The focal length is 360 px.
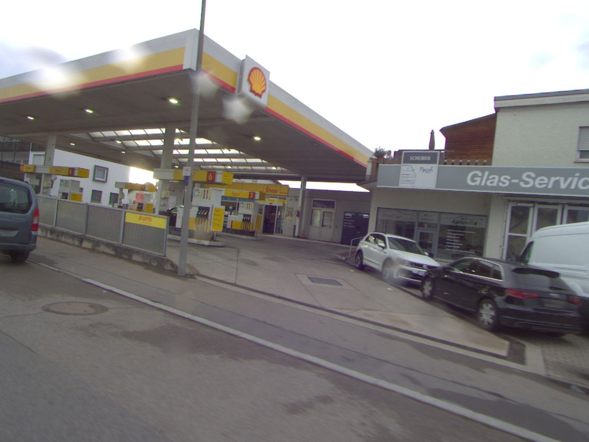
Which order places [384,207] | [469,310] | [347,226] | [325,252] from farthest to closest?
[347,226]
[325,252]
[384,207]
[469,310]

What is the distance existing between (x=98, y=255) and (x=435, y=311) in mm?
9288

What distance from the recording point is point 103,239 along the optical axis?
11135 millimetres

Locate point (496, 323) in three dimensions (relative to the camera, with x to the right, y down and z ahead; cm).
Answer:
(399, 194, 695)

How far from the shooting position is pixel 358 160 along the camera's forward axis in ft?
62.2

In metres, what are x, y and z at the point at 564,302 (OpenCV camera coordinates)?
(5.14, 1.49, 6.65)

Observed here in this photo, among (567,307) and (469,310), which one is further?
(469,310)

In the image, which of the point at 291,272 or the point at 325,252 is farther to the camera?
the point at 325,252

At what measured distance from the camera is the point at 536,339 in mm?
7054

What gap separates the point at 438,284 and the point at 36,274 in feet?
29.8

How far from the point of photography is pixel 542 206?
1303 centimetres

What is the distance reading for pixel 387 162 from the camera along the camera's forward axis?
16628 mm

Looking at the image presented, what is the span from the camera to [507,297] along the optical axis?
22.2ft

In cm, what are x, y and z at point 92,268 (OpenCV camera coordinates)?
(-472, 107, 873)

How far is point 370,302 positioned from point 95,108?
14.0m

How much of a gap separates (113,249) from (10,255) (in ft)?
8.35

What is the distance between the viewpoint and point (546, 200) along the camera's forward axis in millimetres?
12746

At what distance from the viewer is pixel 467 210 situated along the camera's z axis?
600 inches

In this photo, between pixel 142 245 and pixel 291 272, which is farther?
pixel 291 272

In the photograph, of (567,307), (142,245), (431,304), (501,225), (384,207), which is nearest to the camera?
(567,307)

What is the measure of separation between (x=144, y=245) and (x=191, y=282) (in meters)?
2.56

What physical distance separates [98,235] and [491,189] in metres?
13.4

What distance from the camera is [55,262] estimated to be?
8863 mm
